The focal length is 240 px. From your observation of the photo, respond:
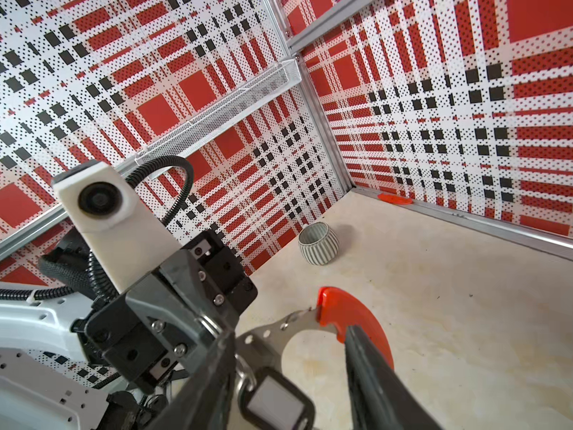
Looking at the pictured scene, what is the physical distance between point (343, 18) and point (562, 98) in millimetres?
374

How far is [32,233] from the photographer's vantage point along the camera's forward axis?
1.795 feet

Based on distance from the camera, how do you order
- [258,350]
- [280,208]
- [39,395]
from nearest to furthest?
[258,350]
[39,395]
[280,208]

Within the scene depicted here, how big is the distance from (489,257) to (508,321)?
0.391 ft

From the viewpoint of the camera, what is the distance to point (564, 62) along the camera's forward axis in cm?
29.8

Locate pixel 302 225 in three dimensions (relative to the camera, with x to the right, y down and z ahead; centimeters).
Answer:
(5.9, 3.6, 87.7)

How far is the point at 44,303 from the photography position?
0.901 feet

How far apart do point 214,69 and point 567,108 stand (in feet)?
2.278

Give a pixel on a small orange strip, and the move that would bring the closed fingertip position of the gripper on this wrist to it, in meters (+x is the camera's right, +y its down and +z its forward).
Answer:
(395, 197), offset (0.324, -0.097, 0.614)

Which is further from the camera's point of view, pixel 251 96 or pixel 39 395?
pixel 251 96

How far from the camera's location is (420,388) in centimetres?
34.7

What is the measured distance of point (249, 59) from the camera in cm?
66.5

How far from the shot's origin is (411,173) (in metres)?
0.634

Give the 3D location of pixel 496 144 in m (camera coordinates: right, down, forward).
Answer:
(0.378, -0.118, 0.425)

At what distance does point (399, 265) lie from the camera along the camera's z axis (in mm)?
516

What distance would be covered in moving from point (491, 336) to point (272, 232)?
0.604m

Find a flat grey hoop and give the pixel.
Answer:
(268, 337)

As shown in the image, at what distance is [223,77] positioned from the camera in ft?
2.129

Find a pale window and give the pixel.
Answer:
(277, 405)

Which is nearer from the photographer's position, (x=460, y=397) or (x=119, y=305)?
(x=119, y=305)
